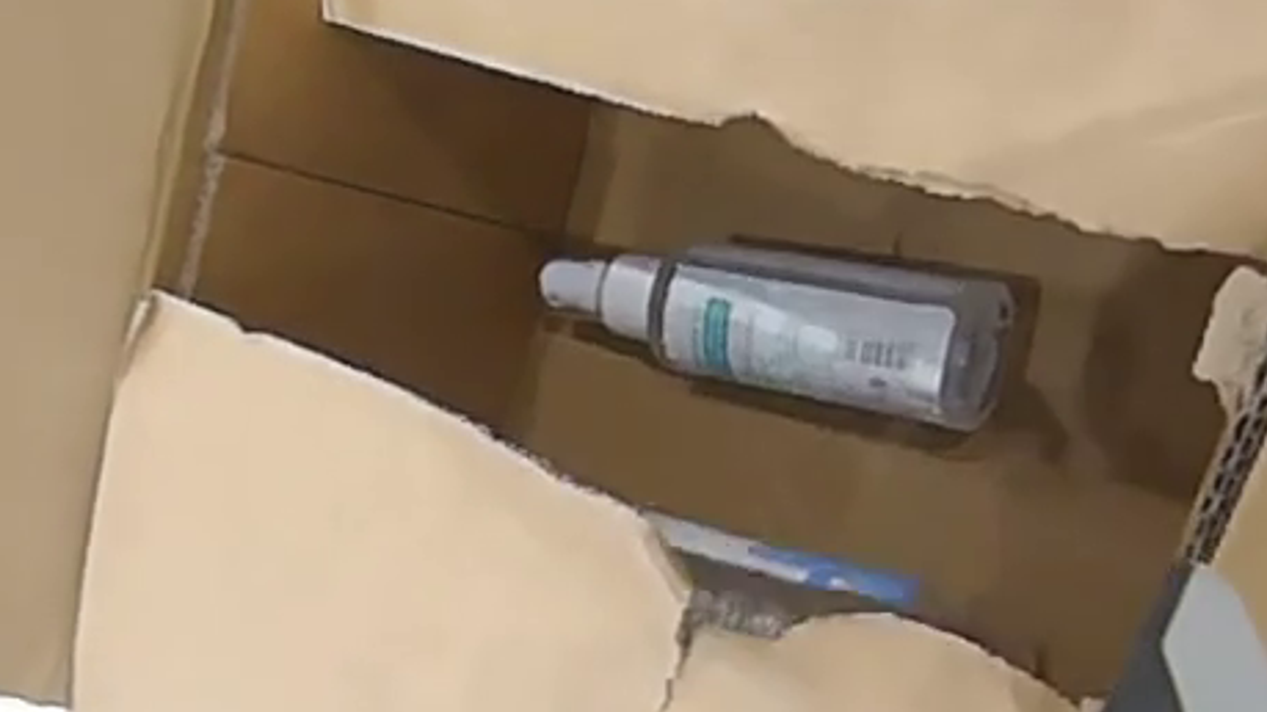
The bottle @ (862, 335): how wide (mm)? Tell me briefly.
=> Around 38 mm, I'd say.
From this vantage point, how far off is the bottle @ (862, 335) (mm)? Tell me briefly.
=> 351 mm.
